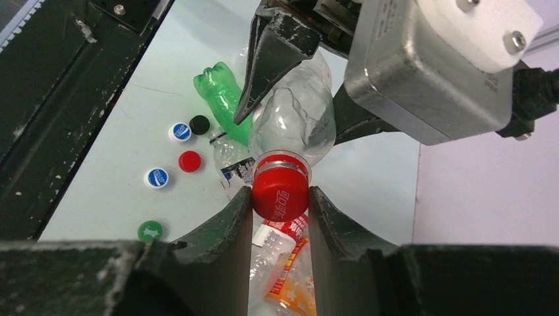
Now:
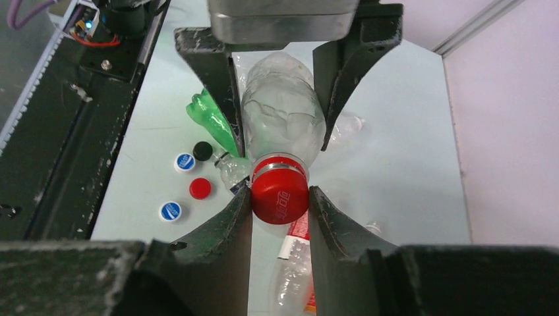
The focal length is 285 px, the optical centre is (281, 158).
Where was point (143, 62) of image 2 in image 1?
[157, 17]
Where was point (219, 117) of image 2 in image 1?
[229, 97]
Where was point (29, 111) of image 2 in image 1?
[23, 34]
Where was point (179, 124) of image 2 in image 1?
[181, 92]
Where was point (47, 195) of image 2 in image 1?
[28, 131]
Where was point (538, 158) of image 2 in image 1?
[481, 202]
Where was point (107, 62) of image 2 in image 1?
[121, 6]
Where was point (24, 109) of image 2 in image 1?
[18, 31]
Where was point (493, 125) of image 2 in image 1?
[452, 164]
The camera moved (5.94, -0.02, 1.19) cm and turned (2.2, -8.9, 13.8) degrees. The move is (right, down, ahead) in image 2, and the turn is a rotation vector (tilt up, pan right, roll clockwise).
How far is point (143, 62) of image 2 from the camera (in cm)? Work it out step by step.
Same point in image 1: (157, 17)
Lens distortion: small
Without the rotation = (157, 17) rotated by (-2.2, 8.9, -13.8) degrees = (182, 64)
Shift in x = 182 − 143 = 39 px
Pixels from centre = 182 − 281 = -99 px
Depth = (focal length × move right − pixels from centre × move ahead) ÷ shift = (285 × 5.94 − (-99) × 1.19) ÷ 39 = (1692.9 − (-117.81)) ÷ 39 = 1810.71 ÷ 39 = 46.4 cm
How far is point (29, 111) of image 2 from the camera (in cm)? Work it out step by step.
Same point in image 1: (23, 34)
Lens distortion: small
Without the rotation = (23, 34) rotated by (-2.2, 8.9, -13.8) degrees = (79, 112)
Shift in x = 79 − 29 = 50 px
Pixels from centre = 79 − 281 = -202 px
Depth = (focal length × move right − pixels from centre × move ahead) ÷ shift = (285 × 5.94 − (-202) × 1.19) ÷ 50 = (1692.9 − (-240.38)) ÷ 50 = 1933.28 ÷ 50 = 38.7 cm
